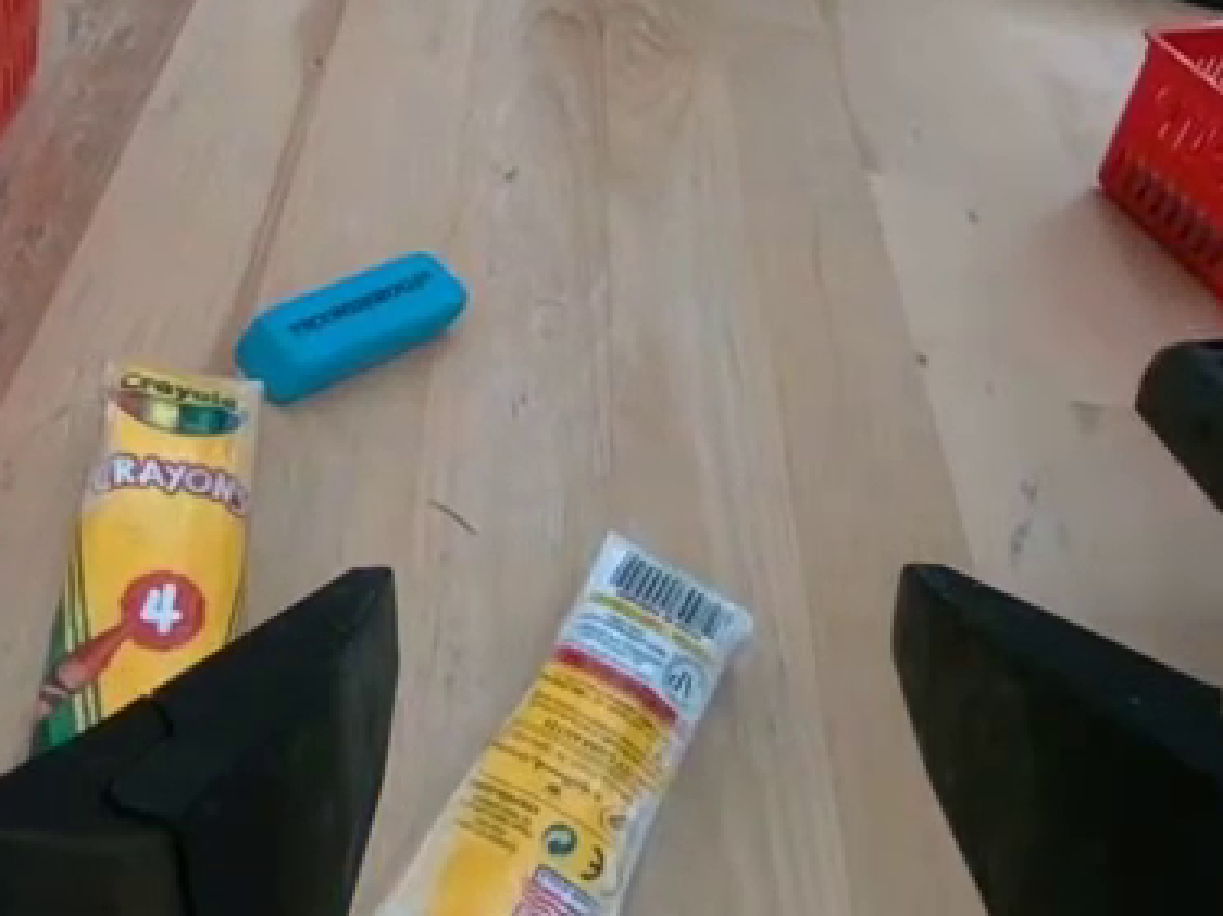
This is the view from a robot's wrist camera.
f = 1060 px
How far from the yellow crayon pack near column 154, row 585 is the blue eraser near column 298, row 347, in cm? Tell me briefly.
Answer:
Around 7.6 centimeters, point to point.
